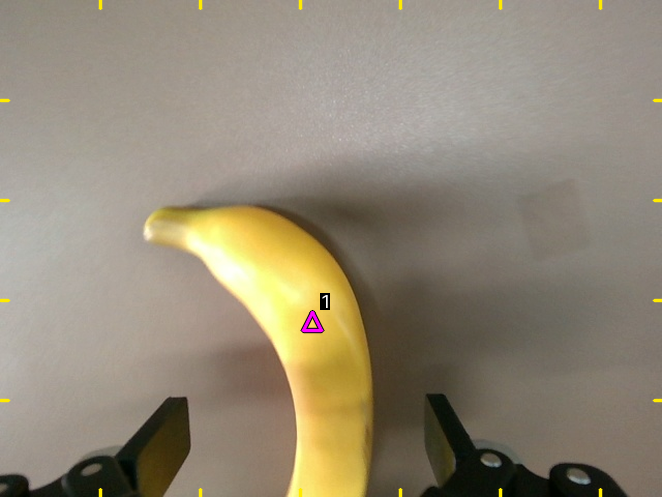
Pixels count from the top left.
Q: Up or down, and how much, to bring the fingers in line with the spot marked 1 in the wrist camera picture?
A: I'd say 3.8 centimetres up.
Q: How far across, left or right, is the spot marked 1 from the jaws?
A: Should be 0.2 centimetres right.
